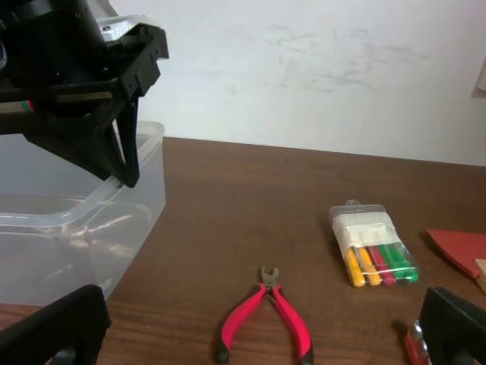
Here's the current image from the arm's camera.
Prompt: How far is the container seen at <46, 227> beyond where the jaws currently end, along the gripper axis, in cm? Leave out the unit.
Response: 11.2

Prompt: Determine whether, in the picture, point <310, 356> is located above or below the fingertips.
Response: below

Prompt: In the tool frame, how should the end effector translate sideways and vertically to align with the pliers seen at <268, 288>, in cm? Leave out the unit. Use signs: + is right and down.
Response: (0.7, 15.0)

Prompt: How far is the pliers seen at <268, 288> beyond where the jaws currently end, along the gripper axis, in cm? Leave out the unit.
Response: 17.0

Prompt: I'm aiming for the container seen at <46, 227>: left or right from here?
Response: left

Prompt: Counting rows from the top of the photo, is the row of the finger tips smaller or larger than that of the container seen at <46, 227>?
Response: larger

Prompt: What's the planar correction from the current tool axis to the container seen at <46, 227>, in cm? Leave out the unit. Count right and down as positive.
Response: (-14.4, 4.7)

